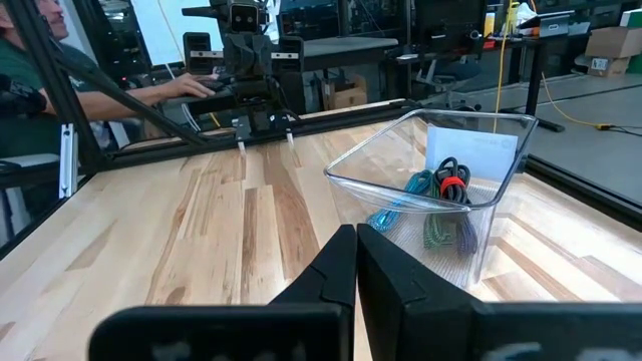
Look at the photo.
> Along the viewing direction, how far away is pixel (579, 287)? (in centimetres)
It's 28.0 centimetres away.
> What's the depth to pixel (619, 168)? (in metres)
I'd estimate 2.105 metres.
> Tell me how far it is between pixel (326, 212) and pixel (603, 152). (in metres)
About 2.747 metres, straight-line.
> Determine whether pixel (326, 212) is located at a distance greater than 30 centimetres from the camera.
Yes
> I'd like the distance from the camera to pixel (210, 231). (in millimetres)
Roughly 427 millimetres from the viewpoint.
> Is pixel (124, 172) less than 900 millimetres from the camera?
Yes
